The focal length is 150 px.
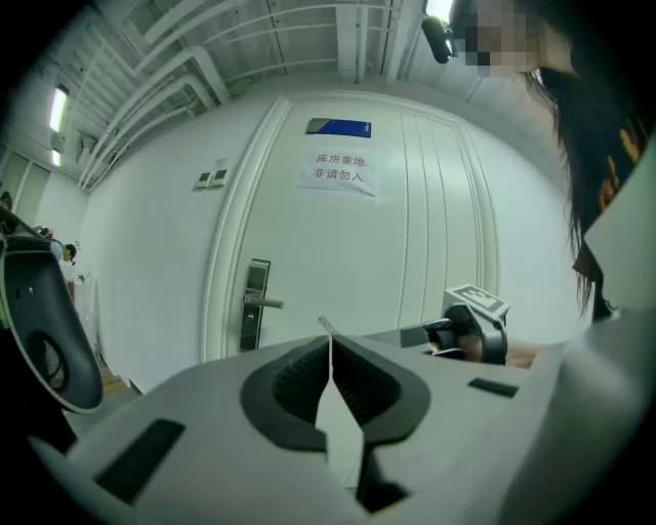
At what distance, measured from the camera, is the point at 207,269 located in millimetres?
496

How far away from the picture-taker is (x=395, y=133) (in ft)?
1.762

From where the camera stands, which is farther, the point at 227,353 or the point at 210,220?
the point at 210,220

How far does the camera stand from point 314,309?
46.0cm

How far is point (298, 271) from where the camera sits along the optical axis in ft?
1.567

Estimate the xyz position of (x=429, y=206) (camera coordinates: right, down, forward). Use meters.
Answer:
(0.363, -0.200, 0.484)

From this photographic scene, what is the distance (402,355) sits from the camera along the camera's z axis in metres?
0.073

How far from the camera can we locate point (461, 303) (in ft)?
0.376

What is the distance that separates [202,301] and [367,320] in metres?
0.594

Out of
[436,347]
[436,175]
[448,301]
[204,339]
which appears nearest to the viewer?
[436,347]

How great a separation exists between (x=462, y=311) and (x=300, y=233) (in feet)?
1.509

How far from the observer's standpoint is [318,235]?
48.9 cm

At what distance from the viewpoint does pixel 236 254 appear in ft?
1.630

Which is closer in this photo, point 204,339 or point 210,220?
point 204,339

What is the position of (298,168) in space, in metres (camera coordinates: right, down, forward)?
(-0.115, -0.354, 0.530)

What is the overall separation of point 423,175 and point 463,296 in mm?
575

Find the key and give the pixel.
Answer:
(324,326)

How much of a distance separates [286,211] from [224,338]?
504mm
